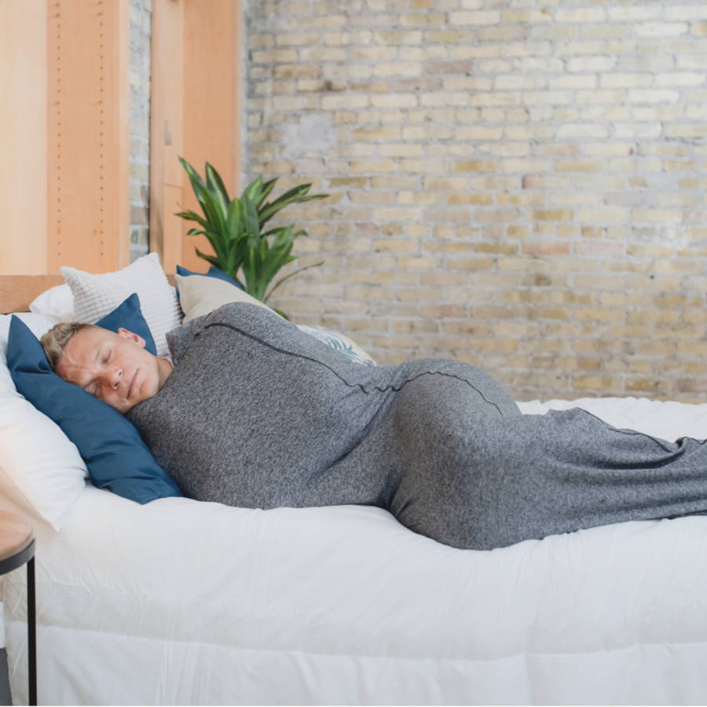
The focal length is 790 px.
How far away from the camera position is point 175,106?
4098 mm

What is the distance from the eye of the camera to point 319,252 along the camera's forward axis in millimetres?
4332

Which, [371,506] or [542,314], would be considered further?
[542,314]

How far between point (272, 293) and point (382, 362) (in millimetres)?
723

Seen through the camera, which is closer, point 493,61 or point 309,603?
point 309,603

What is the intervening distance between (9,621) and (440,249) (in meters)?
3.12

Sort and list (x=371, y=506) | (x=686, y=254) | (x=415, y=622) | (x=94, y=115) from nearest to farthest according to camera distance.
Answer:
(x=415, y=622), (x=371, y=506), (x=94, y=115), (x=686, y=254)

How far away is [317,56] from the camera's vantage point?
4.27 m

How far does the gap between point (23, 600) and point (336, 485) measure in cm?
65

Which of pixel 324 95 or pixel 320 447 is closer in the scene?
pixel 320 447

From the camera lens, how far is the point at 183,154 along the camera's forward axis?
4207 mm

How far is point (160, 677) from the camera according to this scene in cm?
143

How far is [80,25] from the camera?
2.92 meters

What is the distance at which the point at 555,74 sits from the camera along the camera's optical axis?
4066 millimetres

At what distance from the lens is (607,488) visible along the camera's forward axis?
1.53 metres

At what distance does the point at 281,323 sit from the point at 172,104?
2599mm

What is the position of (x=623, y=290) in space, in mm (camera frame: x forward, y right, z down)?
(4113, 1403, -329)

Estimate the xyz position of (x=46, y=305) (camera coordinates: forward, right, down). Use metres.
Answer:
(2.24, -0.87, -0.14)

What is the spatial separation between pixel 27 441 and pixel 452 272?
3.00m

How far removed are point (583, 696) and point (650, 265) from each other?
3.14m

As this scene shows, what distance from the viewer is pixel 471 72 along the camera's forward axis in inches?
163

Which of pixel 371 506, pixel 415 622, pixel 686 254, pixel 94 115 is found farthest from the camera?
pixel 686 254

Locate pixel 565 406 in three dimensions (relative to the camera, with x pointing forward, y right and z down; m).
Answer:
(2.59, 0.69, 0.17)
